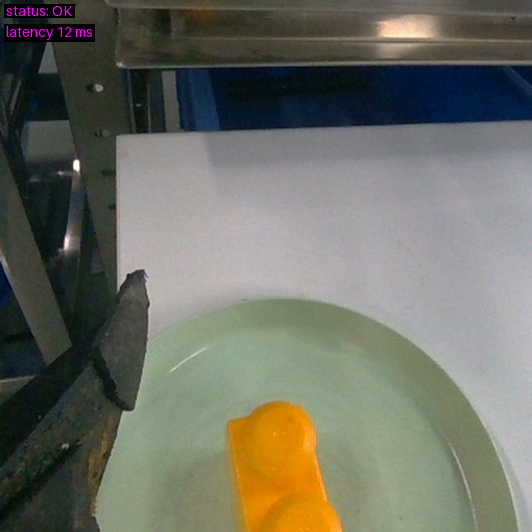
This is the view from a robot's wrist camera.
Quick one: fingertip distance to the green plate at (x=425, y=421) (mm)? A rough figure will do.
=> 183 millimeters
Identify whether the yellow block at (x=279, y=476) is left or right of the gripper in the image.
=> left
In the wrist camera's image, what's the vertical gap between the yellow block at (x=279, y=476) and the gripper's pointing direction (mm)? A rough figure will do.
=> 107 millimeters down
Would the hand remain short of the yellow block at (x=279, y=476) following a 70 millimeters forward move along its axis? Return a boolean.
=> false
